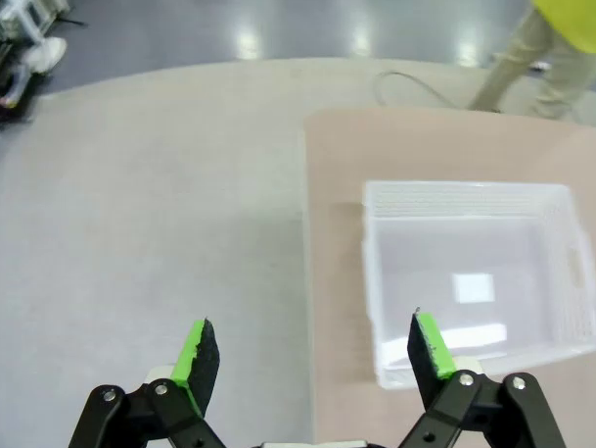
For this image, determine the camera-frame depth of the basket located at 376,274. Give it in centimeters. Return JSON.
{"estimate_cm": 36.6}
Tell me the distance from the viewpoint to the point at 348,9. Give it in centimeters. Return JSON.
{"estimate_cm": 187.5}
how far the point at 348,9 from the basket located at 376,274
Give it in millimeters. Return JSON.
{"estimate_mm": 2043}
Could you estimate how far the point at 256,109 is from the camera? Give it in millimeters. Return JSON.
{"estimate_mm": 1586}
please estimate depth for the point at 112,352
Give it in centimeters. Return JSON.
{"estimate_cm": 121.1}
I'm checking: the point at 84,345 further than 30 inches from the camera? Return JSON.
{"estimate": true}
